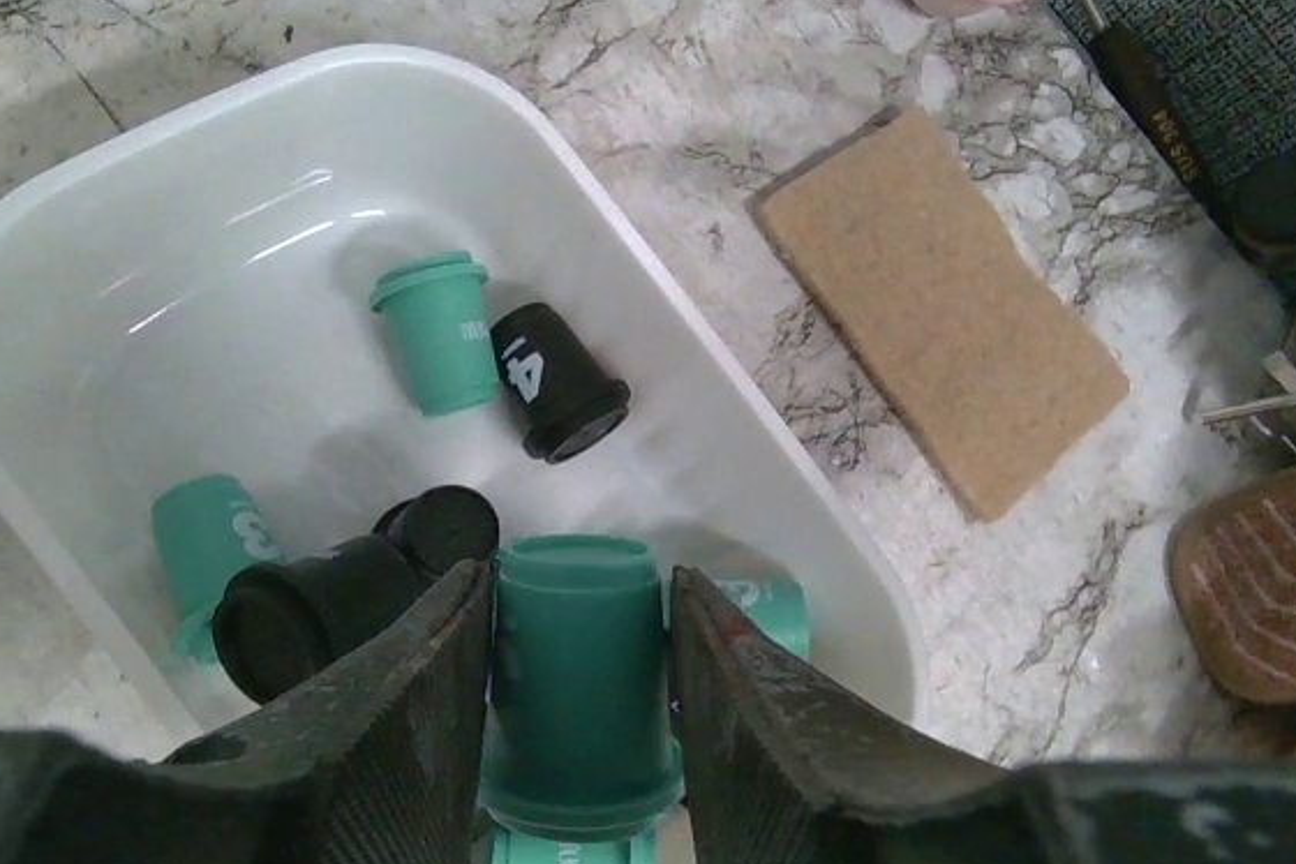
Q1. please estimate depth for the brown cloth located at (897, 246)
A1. approx. 13.7 inches

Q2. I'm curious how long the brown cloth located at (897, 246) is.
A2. approx. 5.7 inches

